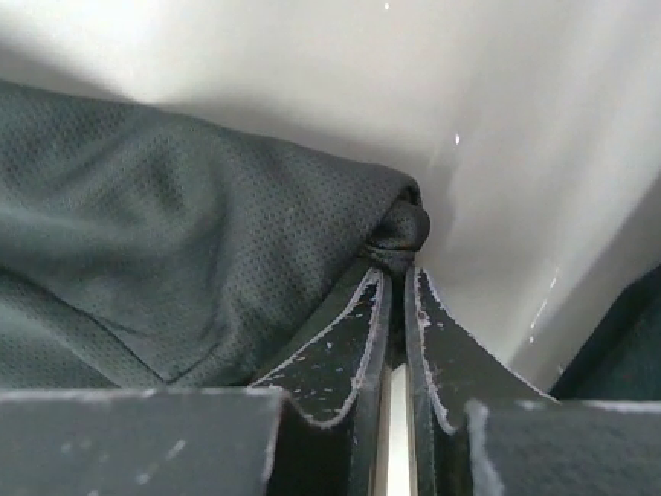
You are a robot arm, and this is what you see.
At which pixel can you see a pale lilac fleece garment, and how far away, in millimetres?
I can't find the pale lilac fleece garment in this picture.
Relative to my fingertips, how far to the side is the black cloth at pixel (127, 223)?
left by 62 millimetres
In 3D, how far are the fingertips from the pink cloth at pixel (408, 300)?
I'd need a view that shows the pink cloth, and this one doesn't.
